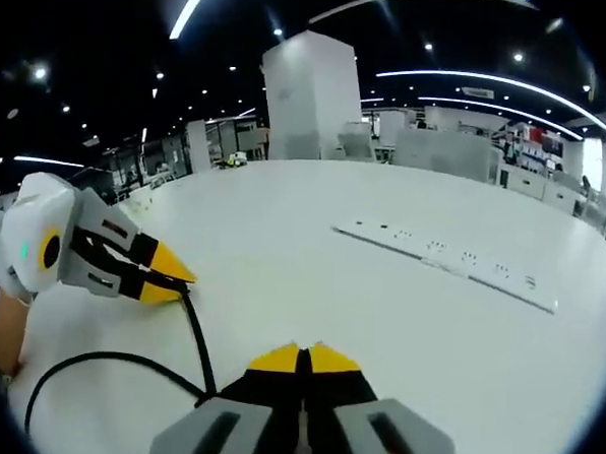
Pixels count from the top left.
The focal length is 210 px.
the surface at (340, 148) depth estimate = 104.8 inches.
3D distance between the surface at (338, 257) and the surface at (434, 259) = 4.1 inches.
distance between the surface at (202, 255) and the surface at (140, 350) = 6.1 inches.
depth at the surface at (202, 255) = 10.1 inches.
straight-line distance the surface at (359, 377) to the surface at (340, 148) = 112.4 inches.
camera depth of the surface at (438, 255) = 7.8 inches.
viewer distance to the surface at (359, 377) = 2.6 inches.
